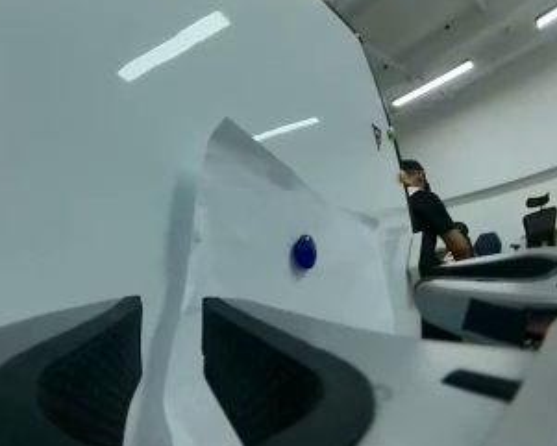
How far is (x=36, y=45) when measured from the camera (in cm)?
8.7

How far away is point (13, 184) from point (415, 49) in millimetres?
4906

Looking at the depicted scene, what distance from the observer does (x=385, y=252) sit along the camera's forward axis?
0.459 metres

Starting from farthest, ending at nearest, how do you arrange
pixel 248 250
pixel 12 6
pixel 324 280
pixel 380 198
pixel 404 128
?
pixel 404 128 > pixel 380 198 > pixel 324 280 > pixel 248 250 > pixel 12 6

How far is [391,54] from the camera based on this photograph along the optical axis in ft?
12.440

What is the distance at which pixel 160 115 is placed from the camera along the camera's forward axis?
0.150 m

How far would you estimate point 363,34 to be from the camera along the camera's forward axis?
10.677ft

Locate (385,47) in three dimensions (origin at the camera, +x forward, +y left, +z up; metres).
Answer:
(3.607, -1.680, 2.349)

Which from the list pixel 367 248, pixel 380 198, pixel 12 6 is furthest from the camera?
pixel 380 198

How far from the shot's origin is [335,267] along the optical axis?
0.303m

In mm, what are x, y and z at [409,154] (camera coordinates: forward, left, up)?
(5069, -2398, 1122)

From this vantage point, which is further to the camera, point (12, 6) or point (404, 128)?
point (404, 128)

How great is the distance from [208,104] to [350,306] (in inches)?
10.04

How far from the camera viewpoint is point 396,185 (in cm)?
59.9

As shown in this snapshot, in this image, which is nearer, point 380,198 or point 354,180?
point 354,180

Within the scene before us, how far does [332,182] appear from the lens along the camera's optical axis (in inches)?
13.03

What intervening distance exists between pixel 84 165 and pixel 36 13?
9.7 cm

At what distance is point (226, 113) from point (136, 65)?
0.080 m

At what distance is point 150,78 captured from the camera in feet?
0.482

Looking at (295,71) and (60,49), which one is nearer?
(60,49)

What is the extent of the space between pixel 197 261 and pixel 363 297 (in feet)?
0.827

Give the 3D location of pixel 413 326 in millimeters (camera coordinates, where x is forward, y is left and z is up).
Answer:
(574, -271, -206)

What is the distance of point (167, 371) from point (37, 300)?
0.077 m
